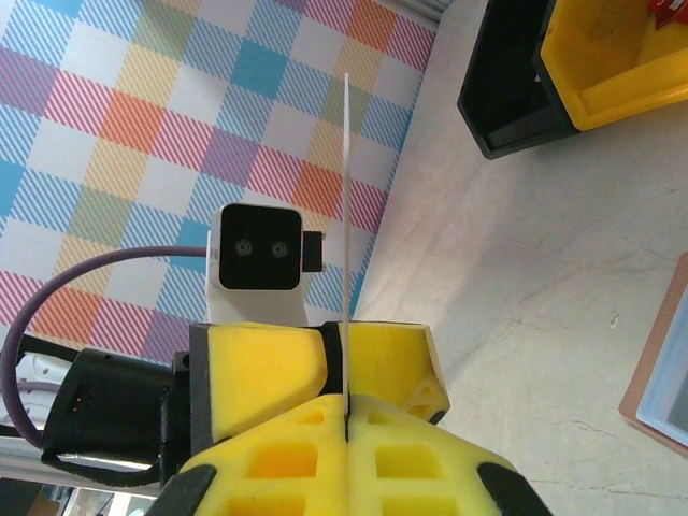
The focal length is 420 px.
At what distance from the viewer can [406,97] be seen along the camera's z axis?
33.92 inches

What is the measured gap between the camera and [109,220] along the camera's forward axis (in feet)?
2.39

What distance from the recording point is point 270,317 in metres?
0.21

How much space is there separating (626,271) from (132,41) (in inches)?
31.82

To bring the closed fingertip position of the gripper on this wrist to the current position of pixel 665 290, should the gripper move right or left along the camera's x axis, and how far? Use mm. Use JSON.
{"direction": "right", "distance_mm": 198}

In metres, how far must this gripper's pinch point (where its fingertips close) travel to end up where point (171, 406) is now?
0.10

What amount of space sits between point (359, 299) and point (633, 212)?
0.51 metres

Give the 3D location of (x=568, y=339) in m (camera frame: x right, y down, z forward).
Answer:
(0.170, 0.059, 0.312)

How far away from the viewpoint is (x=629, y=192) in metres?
0.30

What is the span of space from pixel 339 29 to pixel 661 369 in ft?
2.62

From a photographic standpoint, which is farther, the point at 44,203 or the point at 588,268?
the point at 44,203

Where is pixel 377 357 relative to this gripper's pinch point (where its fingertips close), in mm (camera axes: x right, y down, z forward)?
(12, -1, 52)

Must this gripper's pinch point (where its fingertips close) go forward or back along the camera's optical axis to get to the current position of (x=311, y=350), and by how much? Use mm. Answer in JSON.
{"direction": "forward", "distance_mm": 26}

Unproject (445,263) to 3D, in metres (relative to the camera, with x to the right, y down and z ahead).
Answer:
(0.130, 0.005, 0.516)

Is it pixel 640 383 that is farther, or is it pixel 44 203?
pixel 44 203

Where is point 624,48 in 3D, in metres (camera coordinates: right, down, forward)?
(0.218, -0.161, 0.319)

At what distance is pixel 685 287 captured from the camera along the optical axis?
242 millimetres

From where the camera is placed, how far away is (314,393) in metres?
0.12

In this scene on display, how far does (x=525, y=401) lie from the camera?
0.33m

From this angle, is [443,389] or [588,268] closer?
[443,389]

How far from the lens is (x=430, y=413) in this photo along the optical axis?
0.15 m

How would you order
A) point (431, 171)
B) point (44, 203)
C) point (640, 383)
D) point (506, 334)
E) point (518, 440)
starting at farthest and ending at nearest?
point (44, 203) → point (431, 171) → point (506, 334) → point (518, 440) → point (640, 383)

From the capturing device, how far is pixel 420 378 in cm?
13.7

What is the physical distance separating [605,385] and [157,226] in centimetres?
70.4

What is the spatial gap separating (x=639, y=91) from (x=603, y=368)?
182 millimetres

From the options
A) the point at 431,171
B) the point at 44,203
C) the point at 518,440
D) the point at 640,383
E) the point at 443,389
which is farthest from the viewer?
the point at 44,203
